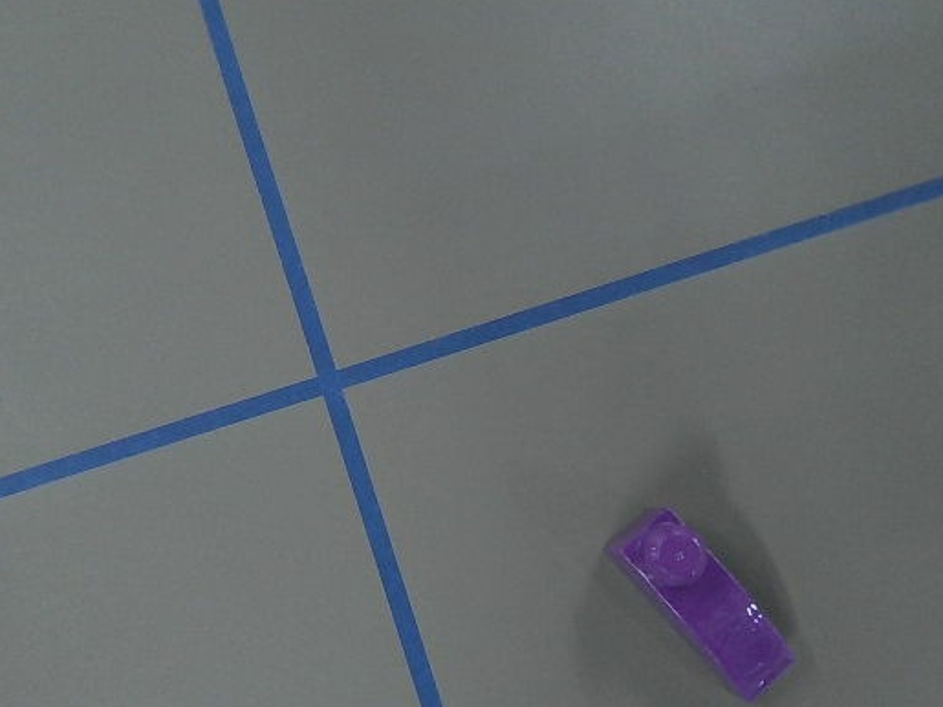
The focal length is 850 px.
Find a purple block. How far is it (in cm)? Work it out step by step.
Pixel: (660, 554)
Edges: (634, 525), (777, 677)
Span in the image = √((777 − 634)² + (677 − 525)²) = 209 px
Real span ≈ 9.5 cm
Distance from the camera = focal length × real span / span in the image = 850 × 9.5 / 209 = 38.6 cm
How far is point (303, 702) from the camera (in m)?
0.41
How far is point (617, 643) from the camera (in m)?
0.41
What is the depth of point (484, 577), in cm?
41.6
